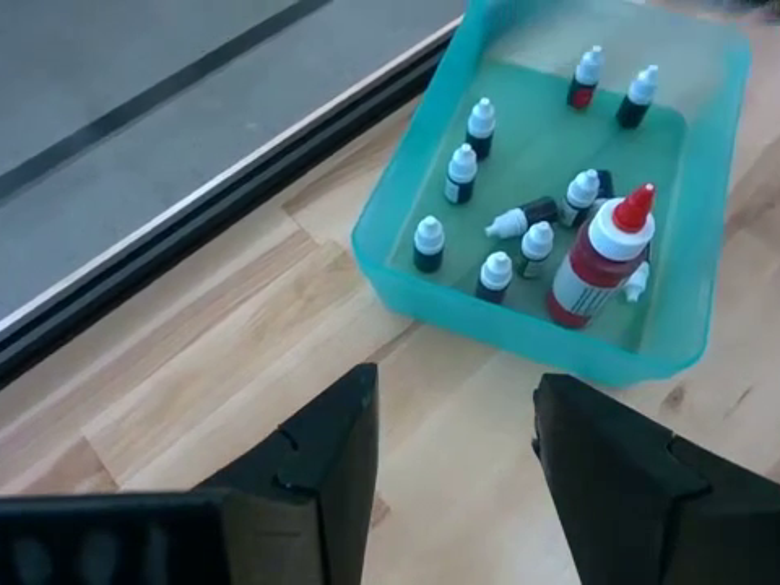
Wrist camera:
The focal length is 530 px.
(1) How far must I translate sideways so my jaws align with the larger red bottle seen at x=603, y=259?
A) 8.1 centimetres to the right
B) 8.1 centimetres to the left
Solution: A
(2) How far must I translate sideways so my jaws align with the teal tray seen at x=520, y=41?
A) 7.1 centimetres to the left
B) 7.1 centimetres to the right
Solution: B
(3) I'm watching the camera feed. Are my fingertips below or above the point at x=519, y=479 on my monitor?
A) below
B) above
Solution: B
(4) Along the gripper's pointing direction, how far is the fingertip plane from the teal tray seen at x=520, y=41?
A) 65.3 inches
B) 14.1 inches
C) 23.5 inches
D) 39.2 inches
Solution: B
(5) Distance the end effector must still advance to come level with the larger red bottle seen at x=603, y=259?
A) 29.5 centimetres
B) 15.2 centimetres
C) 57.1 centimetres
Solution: B
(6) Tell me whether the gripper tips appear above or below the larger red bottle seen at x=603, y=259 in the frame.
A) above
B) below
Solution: B
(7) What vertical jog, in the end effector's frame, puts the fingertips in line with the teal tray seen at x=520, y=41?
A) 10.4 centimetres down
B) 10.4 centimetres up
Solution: B
